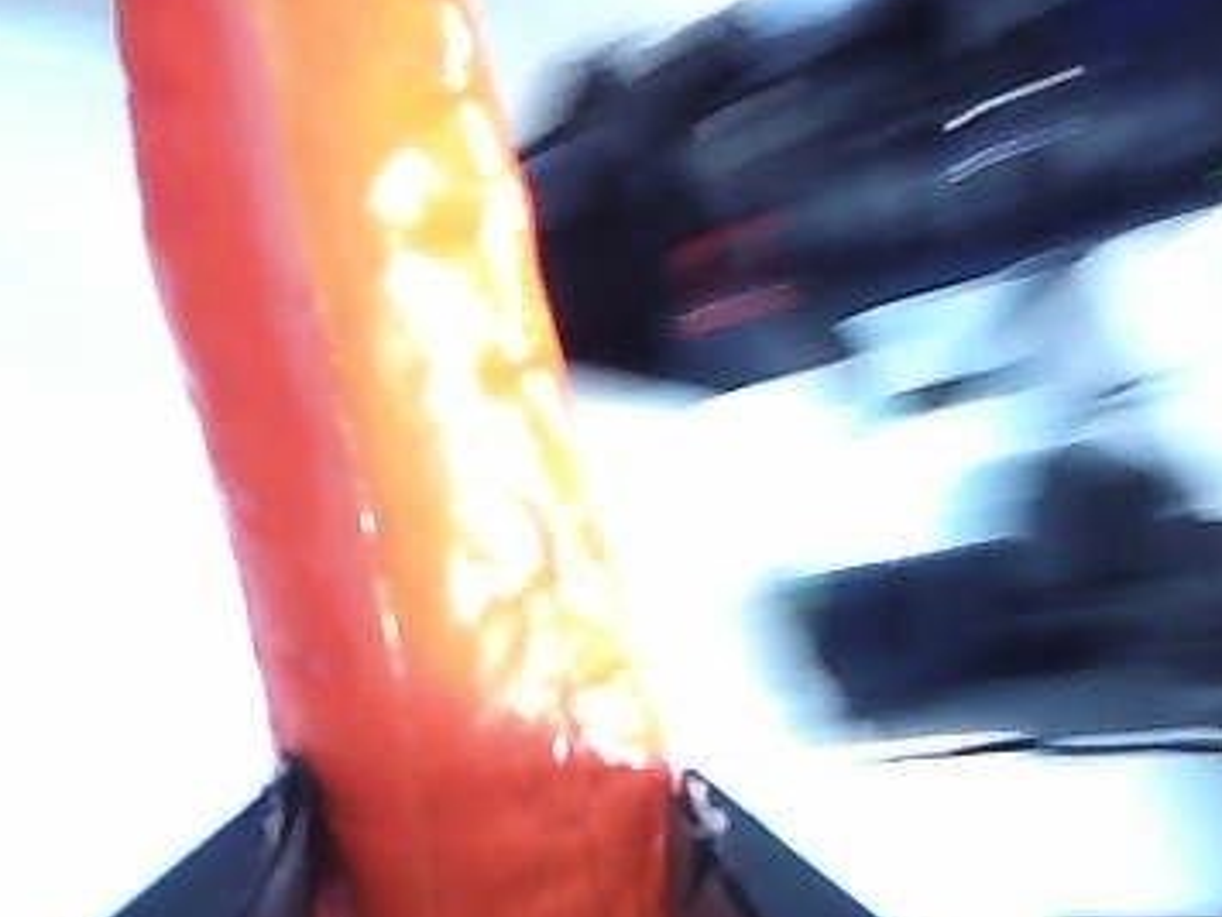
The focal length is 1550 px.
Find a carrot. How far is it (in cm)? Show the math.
Pixel: (382, 441)
Endpoints: (219, 472), (567, 393)
Size in pixels = sqrt((567 - 219)^2 + (472 - 393)^2) = 357 px
Real size ≈ 2.9 cm
Distance = focal length * real size / size in pixels = 1550 * 2.9 / 357 = 12.6 cm
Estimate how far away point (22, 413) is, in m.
0.323
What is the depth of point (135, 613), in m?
0.331
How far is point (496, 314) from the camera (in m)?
0.125
